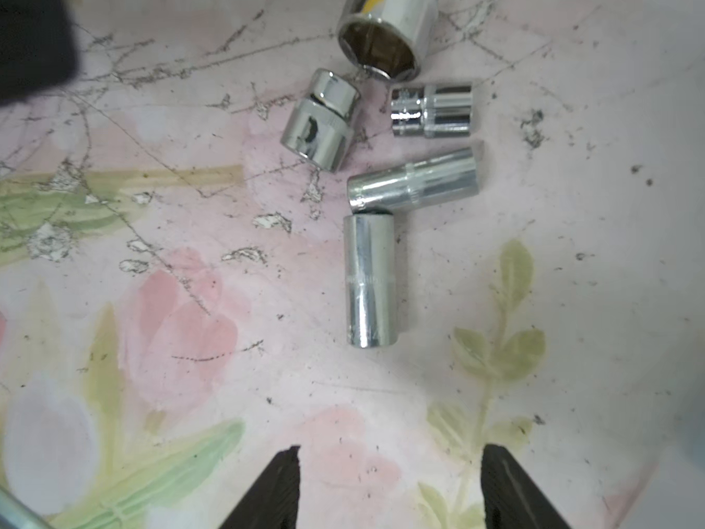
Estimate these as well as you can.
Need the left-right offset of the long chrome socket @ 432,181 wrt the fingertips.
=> Right by 1.5 cm.
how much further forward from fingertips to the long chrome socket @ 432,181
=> 6.3 cm.
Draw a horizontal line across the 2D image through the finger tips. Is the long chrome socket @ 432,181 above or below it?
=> Above.
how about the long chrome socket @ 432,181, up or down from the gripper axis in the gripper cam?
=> Up.
